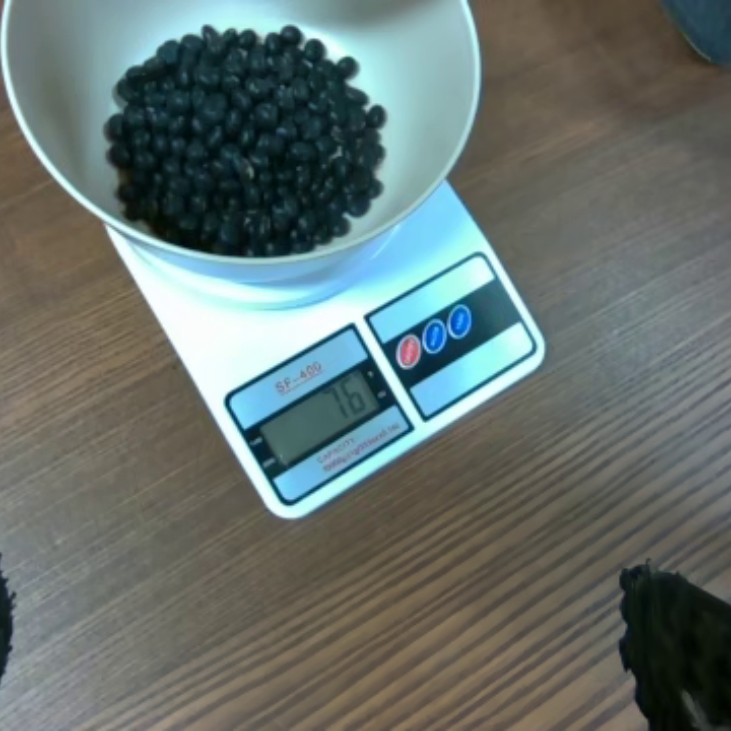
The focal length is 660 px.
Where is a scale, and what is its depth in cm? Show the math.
Location: (340, 368)
Opposite edges: (196, 379), (473, 220)
Size in the image = √((473 - 196)² + (379 - 220)²) = 319 px
True size ≈ 14.9 cm
Distance = focal length · true size / size in the image = 660 · 14.9 / 319 = 30.8 cm
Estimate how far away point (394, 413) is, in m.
0.298
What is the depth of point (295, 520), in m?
0.299
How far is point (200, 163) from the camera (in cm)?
27.4
